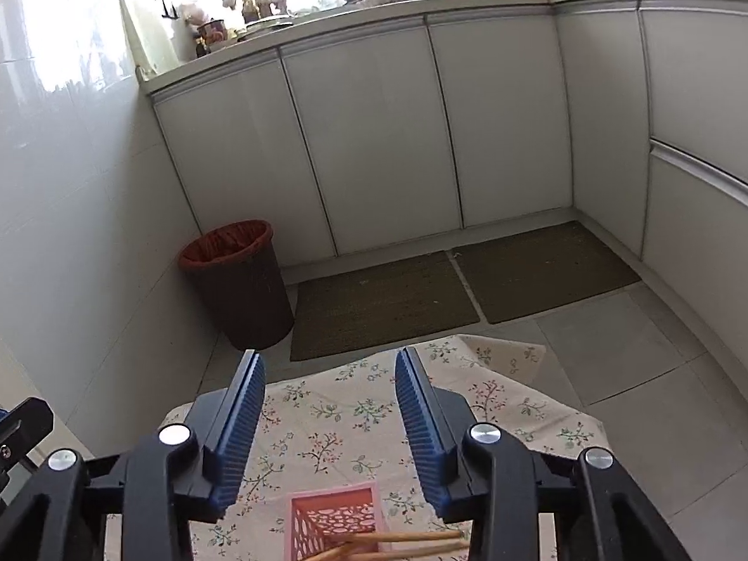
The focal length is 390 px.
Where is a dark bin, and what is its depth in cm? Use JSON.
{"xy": [230, 265], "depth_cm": 91.6}
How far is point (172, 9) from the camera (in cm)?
117.1
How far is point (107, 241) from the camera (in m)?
0.74
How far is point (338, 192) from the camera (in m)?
1.12
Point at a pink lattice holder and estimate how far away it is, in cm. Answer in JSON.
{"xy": [322, 516], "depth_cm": 29.3}
